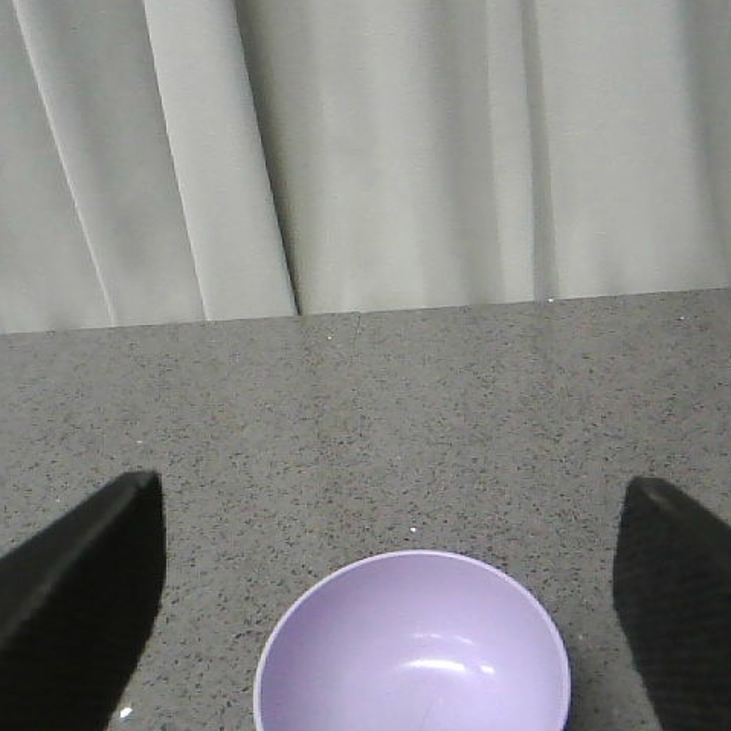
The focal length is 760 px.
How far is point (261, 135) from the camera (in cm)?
68.9
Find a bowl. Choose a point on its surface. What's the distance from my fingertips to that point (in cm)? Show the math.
Where the fingertips would meet: at (398, 533), depth ≈ 12.0 cm
Bowl: at (414, 640), depth ≈ 37.9 cm
Ahead = object depth − fingertip depth = 37.9 − 12.0 = 25.9 cm
Right of the fingertips ≈ 0.8 cm
Down from the fingertips ≈ 11.7 cm
Distance = √(ahead² + right² + down²) = √(25.9² + 0.8² + 11.7²) = 28.4 cm
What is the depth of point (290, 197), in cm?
72.6
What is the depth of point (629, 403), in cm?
58.0
